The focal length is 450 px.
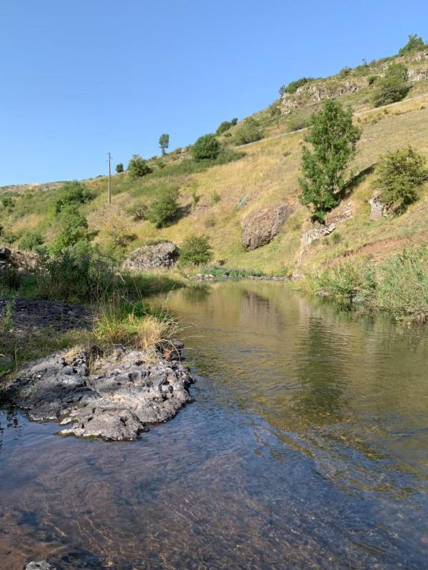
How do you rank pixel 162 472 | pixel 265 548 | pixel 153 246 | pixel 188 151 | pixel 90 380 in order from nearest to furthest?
pixel 265 548 → pixel 162 472 → pixel 90 380 → pixel 153 246 → pixel 188 151

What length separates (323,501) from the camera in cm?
379

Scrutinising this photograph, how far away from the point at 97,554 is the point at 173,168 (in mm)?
63393

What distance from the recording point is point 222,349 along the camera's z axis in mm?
9944

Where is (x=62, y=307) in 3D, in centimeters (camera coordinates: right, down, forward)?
(-377, 56, 1122)

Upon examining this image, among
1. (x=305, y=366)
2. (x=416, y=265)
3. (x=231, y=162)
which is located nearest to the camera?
(x=305, y=366)

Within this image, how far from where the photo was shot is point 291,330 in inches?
485

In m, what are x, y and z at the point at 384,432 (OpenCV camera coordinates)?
(2.02, 1.74, 5.31)

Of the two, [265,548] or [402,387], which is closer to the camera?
[265,548]

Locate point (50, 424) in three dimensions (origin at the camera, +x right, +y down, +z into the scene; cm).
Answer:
(-196, 167, 536)

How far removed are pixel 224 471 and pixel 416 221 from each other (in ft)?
75.0

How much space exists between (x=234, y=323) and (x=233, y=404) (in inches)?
285

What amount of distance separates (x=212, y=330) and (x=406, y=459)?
789 centimetres

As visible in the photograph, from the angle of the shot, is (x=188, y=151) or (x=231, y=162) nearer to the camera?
(x=231, y=162)

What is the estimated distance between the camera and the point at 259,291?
24.6 meters

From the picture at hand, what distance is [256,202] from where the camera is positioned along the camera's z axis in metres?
46.7

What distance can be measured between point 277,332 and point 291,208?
3085 centimetres

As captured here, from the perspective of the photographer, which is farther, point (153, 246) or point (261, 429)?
point (153, 246)

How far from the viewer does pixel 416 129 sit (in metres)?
40.3

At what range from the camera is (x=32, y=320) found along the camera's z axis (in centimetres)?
918

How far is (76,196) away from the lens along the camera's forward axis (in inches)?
2494

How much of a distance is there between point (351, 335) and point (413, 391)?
4.68 m

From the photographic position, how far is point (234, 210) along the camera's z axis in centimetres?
4932
